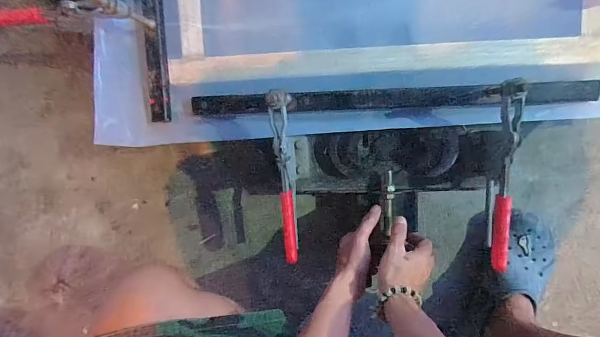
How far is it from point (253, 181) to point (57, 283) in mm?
475

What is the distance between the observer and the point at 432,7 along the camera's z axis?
59.9cm

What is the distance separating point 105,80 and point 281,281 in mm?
438

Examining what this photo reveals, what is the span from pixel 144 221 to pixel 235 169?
0.221m

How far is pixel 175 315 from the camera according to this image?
39.9 centimetres

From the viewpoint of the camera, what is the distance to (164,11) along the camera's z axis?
1.905ft

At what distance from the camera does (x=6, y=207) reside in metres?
0.768

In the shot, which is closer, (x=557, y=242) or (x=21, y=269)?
(x=557, y=242)

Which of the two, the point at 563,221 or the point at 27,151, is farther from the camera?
the point at 27,151

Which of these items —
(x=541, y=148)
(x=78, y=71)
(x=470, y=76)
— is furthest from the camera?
(x=78, y=71)

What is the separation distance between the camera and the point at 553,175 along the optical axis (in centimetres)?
57.3

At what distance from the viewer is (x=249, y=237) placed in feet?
2.197

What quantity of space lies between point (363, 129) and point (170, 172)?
378mm

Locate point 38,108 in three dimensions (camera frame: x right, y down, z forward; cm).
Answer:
(-48.8, -11.1, 71.3)

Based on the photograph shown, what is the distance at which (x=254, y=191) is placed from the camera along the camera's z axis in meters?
0.661

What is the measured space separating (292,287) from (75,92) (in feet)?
1.811

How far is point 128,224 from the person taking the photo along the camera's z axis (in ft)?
2.387

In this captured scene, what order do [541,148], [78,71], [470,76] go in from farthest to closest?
[78,71], [541,148], [470,76]

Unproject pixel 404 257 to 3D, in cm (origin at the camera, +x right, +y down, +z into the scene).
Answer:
(14.5, 12.3, 46.7)

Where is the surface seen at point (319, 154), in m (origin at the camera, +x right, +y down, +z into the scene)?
(0.034, -0.021, 0.573)

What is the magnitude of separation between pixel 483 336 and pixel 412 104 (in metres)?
0.411

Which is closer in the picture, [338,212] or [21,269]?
[338,212]

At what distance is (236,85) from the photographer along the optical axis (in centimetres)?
57.3
